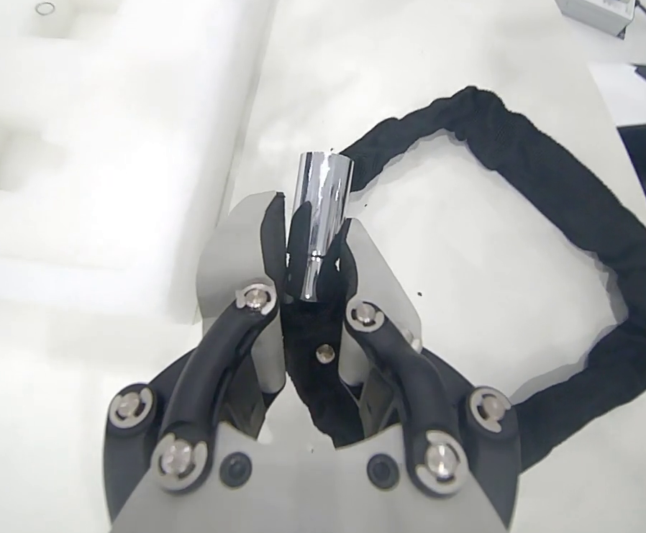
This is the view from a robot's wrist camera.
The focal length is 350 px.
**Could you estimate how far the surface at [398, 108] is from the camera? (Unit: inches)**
8.2 in

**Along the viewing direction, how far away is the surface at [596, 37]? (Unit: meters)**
0.959 m

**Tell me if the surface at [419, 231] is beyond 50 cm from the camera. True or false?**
false

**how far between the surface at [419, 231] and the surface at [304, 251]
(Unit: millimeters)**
100 mm

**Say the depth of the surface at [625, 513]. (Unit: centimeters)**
17.1 cm

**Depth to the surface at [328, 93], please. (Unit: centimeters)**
20.5 cm

